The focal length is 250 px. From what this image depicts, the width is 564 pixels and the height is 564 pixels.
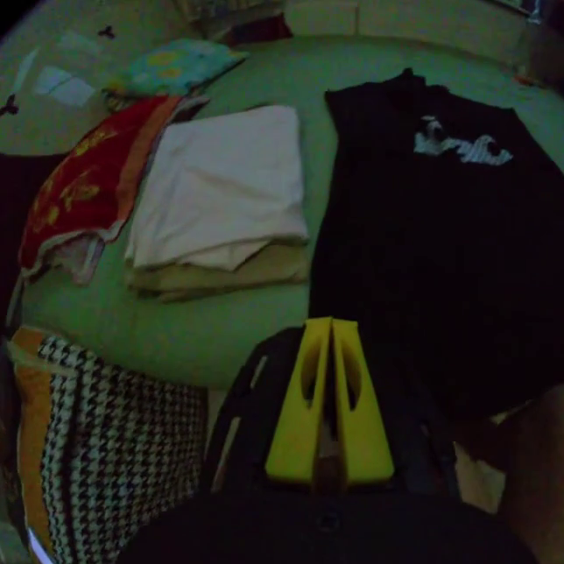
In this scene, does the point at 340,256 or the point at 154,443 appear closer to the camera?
the point at 340,256

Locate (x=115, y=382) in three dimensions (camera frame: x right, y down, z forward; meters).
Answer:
(-0.555, 0.282, 0.667)

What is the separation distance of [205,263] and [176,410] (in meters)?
0.760

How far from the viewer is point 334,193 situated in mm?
552

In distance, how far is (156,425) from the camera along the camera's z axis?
792mm

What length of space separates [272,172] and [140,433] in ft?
3.035

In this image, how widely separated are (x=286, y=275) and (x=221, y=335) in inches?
7.23

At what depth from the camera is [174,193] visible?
54.8 cm

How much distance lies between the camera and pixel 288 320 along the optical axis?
1.549 ft

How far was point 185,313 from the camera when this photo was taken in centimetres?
53.2

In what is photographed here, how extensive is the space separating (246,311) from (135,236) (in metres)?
0.319

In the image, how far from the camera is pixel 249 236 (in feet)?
1.581

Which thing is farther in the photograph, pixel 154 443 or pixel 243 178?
pixel 154 443

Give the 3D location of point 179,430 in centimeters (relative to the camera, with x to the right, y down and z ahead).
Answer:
(-47.1, 60.0, 90.0)

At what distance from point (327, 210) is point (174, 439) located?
3.344 ft

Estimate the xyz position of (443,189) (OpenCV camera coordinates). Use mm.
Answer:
(362, -238, 488)

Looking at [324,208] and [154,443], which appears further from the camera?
[154,443]

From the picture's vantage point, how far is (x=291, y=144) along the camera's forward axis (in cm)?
58.0

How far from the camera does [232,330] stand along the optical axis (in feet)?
1.638

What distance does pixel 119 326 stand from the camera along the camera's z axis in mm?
573

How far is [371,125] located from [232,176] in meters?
0.420
